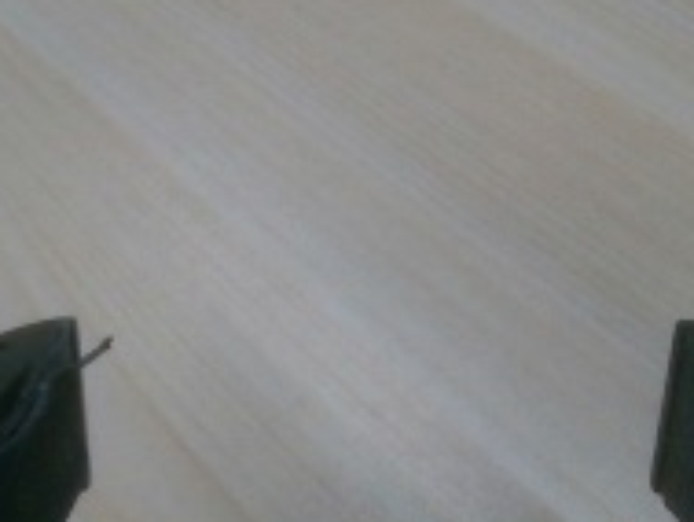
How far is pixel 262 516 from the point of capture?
132 millimetres

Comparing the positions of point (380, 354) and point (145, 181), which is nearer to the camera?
point (380, 354)

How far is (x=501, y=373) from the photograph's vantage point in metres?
0.14

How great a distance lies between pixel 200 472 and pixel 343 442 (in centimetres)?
2.6

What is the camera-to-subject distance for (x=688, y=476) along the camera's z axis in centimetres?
9.2

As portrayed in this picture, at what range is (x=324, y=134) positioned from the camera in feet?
0.58

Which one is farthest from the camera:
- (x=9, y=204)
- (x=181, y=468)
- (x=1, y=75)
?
(x=1, y=75)

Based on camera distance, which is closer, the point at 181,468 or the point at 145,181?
the point at 181,468

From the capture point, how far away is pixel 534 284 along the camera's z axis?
0.508ft

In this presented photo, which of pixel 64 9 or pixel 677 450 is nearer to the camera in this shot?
pixel 677 450

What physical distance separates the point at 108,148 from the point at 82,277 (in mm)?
34

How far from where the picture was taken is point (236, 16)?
0.652 feet

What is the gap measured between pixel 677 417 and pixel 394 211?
0.266ft

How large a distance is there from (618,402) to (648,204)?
44 millimetres

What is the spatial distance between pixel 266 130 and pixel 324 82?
0.02m

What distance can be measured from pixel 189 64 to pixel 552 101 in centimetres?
8.4

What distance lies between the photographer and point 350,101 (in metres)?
0.18

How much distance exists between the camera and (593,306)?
152mm

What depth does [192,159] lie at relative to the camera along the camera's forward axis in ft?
0.57

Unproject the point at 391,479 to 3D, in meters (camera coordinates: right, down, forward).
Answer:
(0.007, 0.037, 0.135)

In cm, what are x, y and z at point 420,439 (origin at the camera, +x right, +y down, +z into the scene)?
(1.3, 3.1, 13.9)

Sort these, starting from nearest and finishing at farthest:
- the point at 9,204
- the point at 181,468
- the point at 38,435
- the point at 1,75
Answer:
the point at 38,435 < the point at 181,468 < the point at 9,204 < the point at 1,75

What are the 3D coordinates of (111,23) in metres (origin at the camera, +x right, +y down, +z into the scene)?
(-0.059, -0.059, 0.199)
